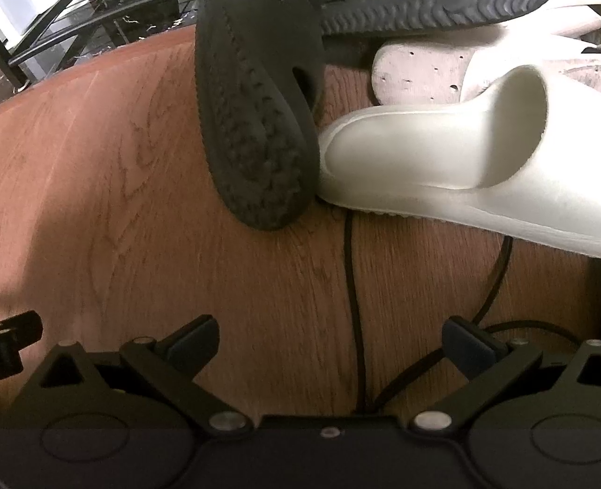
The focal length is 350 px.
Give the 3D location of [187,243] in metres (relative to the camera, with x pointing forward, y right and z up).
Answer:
(0.223, -0.075, 0.000)

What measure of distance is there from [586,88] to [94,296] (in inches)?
13.05

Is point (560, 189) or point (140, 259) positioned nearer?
point (560, 189)

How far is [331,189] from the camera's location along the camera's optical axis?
204 mm

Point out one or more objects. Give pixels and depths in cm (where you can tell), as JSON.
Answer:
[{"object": "black cable", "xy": [353, 300]}, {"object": "white slide", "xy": [493, 164], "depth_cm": 17.9}, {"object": "wooden floor", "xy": [94, 192], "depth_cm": 25.9}, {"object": "black slipper", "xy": [254, 117], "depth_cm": 15.7}, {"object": "black wire rack", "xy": [48, 14]}]

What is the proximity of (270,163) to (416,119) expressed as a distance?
0.11 metres

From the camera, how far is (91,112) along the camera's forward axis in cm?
30.7

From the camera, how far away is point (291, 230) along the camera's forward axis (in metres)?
0.21

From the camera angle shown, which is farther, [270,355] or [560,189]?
[270,355]

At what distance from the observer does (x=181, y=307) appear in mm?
206

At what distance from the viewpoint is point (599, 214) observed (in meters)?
0.12

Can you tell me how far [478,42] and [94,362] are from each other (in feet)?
0.84

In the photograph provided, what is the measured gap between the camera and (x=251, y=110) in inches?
6.22

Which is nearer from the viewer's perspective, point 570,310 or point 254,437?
point 254,437

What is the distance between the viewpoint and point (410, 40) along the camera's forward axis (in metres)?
0.19

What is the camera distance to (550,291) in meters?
0.17

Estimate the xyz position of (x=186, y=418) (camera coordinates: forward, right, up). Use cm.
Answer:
(5.9, -2.3, -3.3)

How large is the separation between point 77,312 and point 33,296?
6.3cm
